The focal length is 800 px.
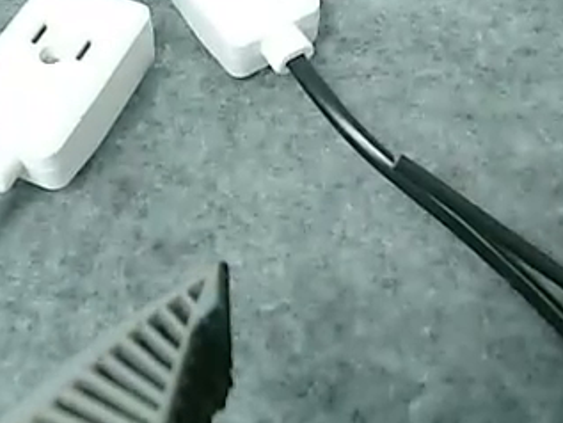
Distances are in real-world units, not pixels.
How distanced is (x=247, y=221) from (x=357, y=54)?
6.1 centimetres

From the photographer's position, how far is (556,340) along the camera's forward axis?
0.208 metres

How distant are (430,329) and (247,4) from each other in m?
0.101

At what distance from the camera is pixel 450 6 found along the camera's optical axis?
24.4 cm

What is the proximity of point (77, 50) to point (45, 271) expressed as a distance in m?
0.058

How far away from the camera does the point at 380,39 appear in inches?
9.31

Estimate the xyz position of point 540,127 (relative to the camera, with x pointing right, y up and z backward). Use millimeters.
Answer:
(75, 24, -230)

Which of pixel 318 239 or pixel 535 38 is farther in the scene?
pixel 535 38

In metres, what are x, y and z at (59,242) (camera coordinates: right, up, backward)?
(-0.058, -0.008, -0.213)

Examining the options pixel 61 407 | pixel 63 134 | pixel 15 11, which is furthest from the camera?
pixel 15 11

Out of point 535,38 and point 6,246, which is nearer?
point 6,246

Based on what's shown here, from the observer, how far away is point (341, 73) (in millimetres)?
232

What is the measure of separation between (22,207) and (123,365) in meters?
0.122

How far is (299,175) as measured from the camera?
0.715ft

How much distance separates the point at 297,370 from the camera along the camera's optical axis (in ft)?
0.659

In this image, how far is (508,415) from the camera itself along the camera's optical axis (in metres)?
0.202

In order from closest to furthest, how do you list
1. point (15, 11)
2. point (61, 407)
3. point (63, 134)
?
1. point (61, 407)
2. point (63, 134)
3. point (15, 11)

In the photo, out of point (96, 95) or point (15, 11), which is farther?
point (15, 11)

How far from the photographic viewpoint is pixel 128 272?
21.1 centimetres

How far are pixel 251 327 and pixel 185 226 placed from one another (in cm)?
3.2

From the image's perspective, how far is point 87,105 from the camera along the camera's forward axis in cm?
20.5

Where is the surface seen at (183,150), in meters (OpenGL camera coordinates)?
(-0.027, 0.017, -0.223)
